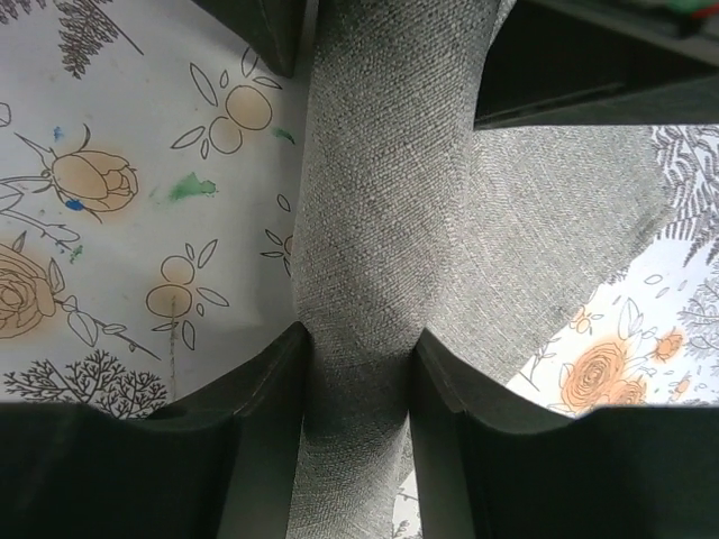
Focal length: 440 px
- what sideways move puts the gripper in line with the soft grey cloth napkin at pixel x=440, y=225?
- right 0.02m
